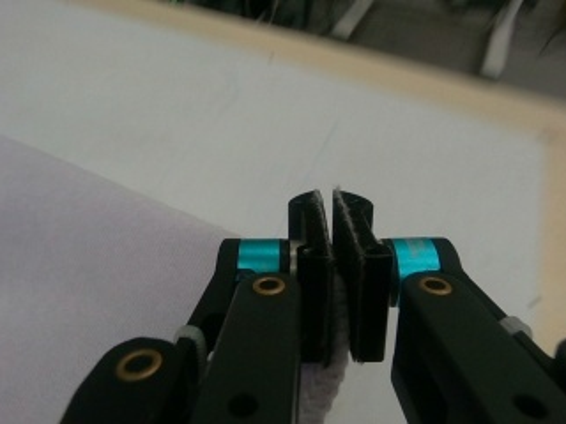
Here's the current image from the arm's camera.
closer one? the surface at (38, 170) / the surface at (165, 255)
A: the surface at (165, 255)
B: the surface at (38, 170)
A
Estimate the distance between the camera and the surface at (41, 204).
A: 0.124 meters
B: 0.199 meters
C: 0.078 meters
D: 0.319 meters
B
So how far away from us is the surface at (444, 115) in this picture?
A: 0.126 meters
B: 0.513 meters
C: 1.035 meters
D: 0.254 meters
D
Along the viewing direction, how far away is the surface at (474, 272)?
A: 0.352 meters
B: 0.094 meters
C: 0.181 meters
C
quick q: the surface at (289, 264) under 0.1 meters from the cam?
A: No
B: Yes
B
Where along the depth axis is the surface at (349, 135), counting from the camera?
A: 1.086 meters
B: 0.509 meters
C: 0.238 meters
C
